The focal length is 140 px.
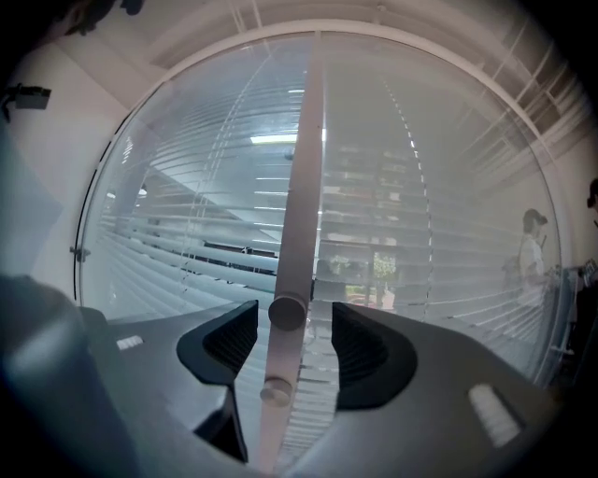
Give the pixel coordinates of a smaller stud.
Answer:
[275,391]

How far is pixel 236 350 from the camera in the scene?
6.4 centimetres

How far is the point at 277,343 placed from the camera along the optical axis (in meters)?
0.100

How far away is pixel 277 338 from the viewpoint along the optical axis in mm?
101

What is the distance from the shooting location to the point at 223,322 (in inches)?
2.27

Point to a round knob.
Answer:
(288,312)

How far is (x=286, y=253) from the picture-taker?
0.384 ft
